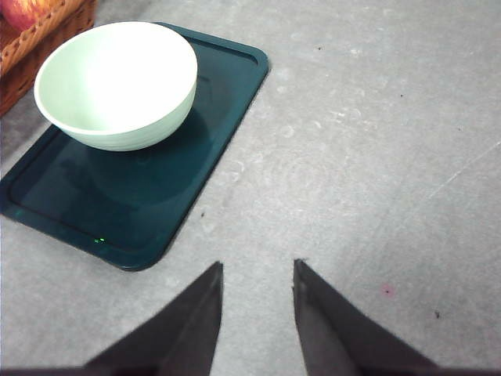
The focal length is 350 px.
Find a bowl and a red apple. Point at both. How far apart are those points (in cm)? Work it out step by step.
Bowl: at (117, 86), depth ≈ 34.6 cm
Red apple: at (21, 13), depth ≈ 35.3 cm
Gap across the image ≈ 12.6 cm
Depth gap = 35.3 - 34.6 = 0.7 cm
Distance = √(gap across the image² + depth gap²) = √(12.6² + 0.7²) = 12.6 cm
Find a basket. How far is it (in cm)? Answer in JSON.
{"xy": [25, 51], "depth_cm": 31.7}
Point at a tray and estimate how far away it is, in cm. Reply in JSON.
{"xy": [115, 205], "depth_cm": 29.9}
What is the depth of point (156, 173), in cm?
31.6
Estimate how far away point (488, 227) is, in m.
0.29
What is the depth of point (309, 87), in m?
0.37
